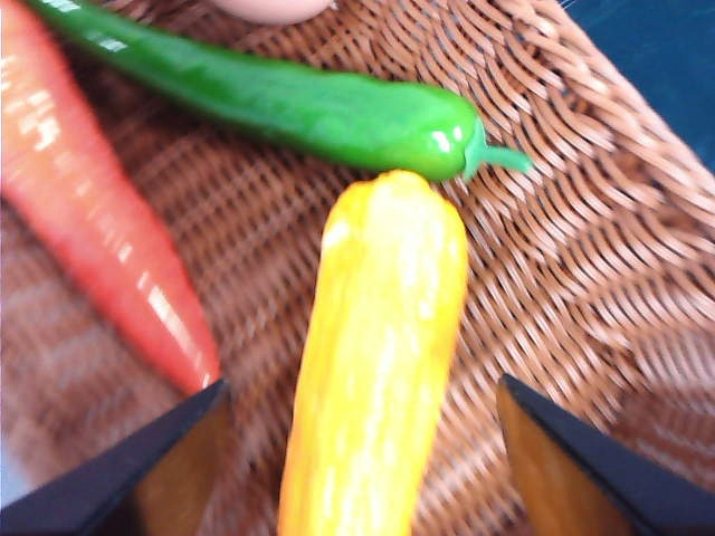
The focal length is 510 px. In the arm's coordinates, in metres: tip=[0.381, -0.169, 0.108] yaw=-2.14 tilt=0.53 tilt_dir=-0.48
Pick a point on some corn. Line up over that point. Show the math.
Corn: at (380, 357)
Going straight down, the gripper lands at: (373, 385)
Error right in the picture ~ 0.002 m
Error up in the picture ~ 0.007 m
Picture right, in the arm's axes = (cos(yaw), sin(yaw)) = (cos(-2.14), sin(-2.14)) = (-0.539, -0.842)
Picture up, in the arm's axes = (-sin(yaw), cos(yaw)) = (0.842, -0.539)
Move = error right * picture right + error up * picture up = 0.002 * (-0.539, -0.842) + 0.007 * (0.842, -0.539) = (0.005, -0.005) m
Target = tip + move = (0.381, -0.169) + (0.005, -0.005) = (0.386, -0.174) m
Length of the move = sqrt(0.005**2 + (-0.005)**2) = 0.007 m
Lined up already (within 0.02 m)? 0.007 < 0.02, so yes
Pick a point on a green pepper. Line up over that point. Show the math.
Green pepper: at (313, 105)
Going straight down, the gripper lands at: (373, 385)
Error right in the picture ~ -0.020 m
Error up in the picture ~ 0.094 m
Picture right, in the arm's axes = (cos(yaw), sin(yaw)) = (cos(-2.14), sin(-2.14)) = (-0.539, -0.842)
Picture up, in the arm's axes = (-sin(yaw), cos(yaw)) = (0.842, -0.539)
Move = error right * picture right + error up * picture up = -0.020 * (-0.539, -0.842) + 0.094 * (0.842, -0.539) = (0.090, -0.034) m
Target = tip + move = (0.381, -0.169) + (0.090, -0.034) = (0.471, -0.203) m
Length of the move = sqrt(0.090**2 + (-0.034)**2) = 0.096 m
Lined up already (within 0.02 m)? 0.096 >= 0.02, so no
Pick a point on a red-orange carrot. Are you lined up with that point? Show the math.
Red-orange carrot: at (101, 225)
Going straight down, the gripper lands at: (373, 385)
Error right in the picture ~ -0.087 m
Error up in the picture ~ 0.051 m
Picture right, in the arm's axes = (cos(yaw), sin(yaw)) = (cos(-2.14), sin(-2.14)) = (-0.539, -0.842)
Picture up, in the arm's axes = (-sin(yaw), cos(yaw)) = (0.842, -0.539)
Move = error right * picture right + error up * picture up = -0.087 * (-0.539, -0.842) + 0.051 * (0.842, -0.539) = (0.090, 0.046) m
Target = tip + move = (0.381, -0.169) + (0.090, 0.046) = (0.471, -0.123) m
Length of the move = sqrt(0.090**2 + 0.046**2) = 0.101 m
Lined up (within 0.02 m)? 0.101 >= 0.02, so no
